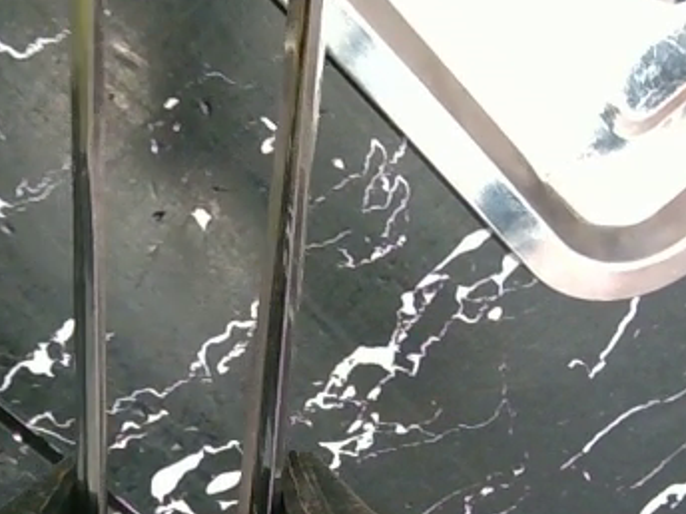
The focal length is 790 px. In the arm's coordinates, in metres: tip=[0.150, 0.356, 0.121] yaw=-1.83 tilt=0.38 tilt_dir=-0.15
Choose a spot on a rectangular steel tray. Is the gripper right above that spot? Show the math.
Rectangular steel tray: at (623, 68)
Going straight down, the gripper lands at: (209, 262)
Gap right in the image ≈ 0.113 m
Gap up in the image ≈ 0.059 m
Image right, in the arm's axes = (cos(yaw), sin(yaw)) = (cos(-1.83), sin(-1.83)) = (-0.256, -0.967)
Image up, in the arm's axes = (-sin(yaw), cos(yaw)) = (0.967, -0.256)
Move = gap right × image right + gap up × image up = 0.113 × (-0.256, -0.967) + 0.059 × (0.967, -0.256) = (0.028, -0.124) m
New position = tip + move = (0.150, 0.356) + (0.028, -0.124) = (0.178, 0.232) m
Length of the move = √(0.028² + (-0.124)²) = 0.127 m
Lined up (within 0.02 m)? 0.127 ≥ 0.02, so no
